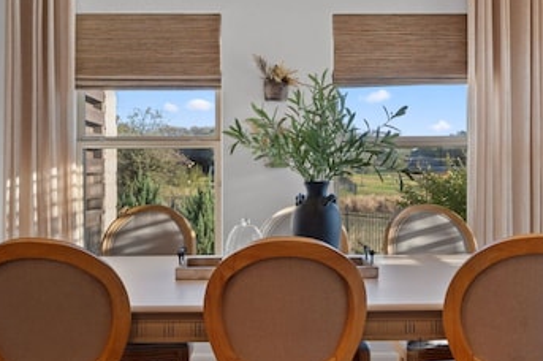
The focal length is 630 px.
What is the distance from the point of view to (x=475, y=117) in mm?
3559

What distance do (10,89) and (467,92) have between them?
2.58 m

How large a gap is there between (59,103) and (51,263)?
2038 millimetres

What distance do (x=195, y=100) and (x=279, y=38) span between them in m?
0.61

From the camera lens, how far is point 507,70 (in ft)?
11.6

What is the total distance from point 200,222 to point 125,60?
1039 millimetres

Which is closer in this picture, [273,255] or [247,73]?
[273,255]

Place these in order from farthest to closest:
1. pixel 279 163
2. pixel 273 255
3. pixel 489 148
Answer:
pixel 489 148 → pixel 279 163 → pixel 273 255

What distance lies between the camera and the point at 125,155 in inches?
149

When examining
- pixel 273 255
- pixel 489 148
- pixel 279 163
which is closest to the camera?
pixel 273 255

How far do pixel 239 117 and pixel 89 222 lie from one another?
1.09 meters

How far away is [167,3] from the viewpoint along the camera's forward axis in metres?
3.68

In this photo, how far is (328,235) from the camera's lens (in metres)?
2.38

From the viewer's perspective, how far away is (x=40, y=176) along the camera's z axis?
11.6 feet

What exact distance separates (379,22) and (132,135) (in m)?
1.60

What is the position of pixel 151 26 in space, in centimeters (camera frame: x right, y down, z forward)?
(-70, -90, 368)

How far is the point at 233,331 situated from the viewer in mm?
1777

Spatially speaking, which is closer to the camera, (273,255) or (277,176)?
(273,255)

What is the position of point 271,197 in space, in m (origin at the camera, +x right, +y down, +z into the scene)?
(0.00, 0.10, 3.70)

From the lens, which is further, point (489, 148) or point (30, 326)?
point (489, 148)

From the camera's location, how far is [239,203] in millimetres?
3695

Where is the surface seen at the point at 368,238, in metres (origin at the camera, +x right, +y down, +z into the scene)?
(0.58, 0.35, 3.82)

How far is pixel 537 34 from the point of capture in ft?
11.6
